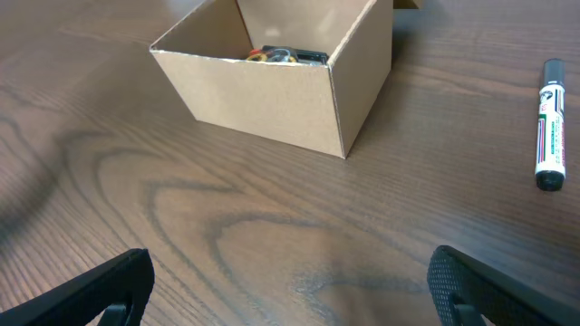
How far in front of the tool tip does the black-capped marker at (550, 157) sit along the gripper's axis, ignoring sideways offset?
11.7 cm
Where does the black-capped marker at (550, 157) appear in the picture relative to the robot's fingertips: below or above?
above
